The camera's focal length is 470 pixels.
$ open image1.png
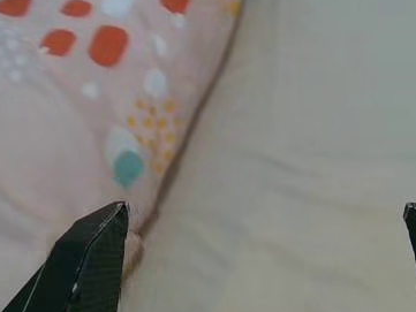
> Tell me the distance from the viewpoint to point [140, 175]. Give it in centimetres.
31.6
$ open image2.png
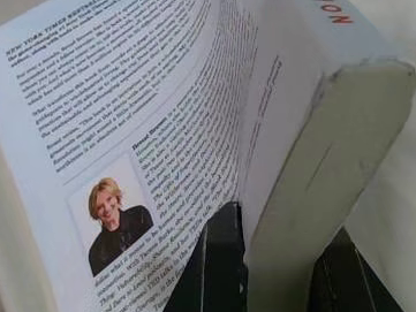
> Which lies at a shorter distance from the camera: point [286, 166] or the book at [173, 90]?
point [286, 166]
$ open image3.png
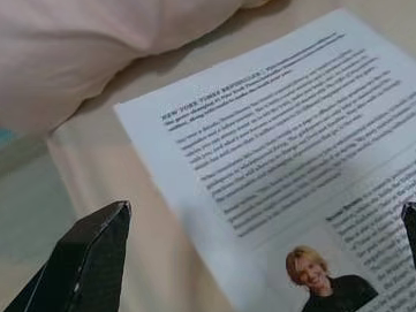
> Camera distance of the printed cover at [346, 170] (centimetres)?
21.1
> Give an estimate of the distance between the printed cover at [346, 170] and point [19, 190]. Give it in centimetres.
78.1
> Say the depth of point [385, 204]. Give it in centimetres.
19.8
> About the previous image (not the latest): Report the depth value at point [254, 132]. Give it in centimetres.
8.2
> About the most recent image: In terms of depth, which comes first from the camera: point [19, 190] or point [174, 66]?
point [174, 66]
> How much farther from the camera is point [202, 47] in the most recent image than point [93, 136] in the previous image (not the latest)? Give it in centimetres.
10.2
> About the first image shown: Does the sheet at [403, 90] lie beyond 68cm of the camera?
no
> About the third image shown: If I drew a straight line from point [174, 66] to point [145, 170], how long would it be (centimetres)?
7.4
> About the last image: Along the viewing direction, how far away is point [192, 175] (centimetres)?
22.4
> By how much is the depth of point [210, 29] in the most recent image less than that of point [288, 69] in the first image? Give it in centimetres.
16.1
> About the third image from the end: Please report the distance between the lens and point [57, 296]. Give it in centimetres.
7.6
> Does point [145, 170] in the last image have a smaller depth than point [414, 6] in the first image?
yes
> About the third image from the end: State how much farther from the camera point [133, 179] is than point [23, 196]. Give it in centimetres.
5.8
